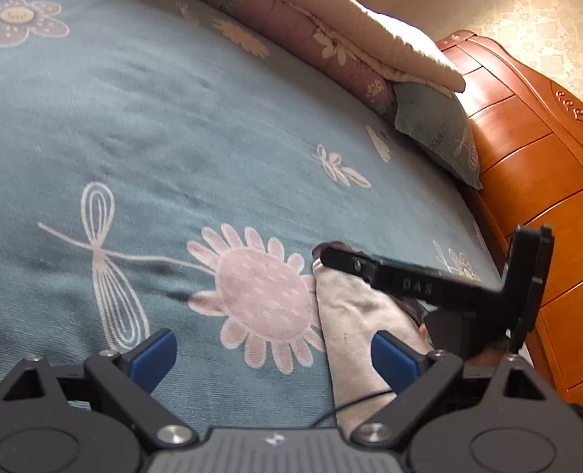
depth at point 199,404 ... 0.19 metres
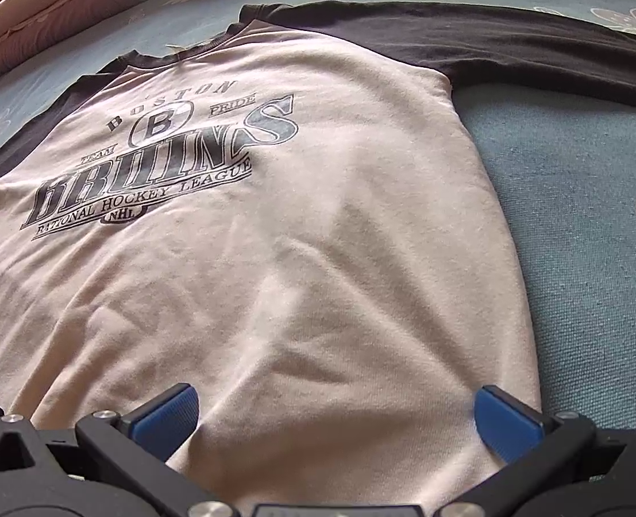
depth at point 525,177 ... 0.21 metres
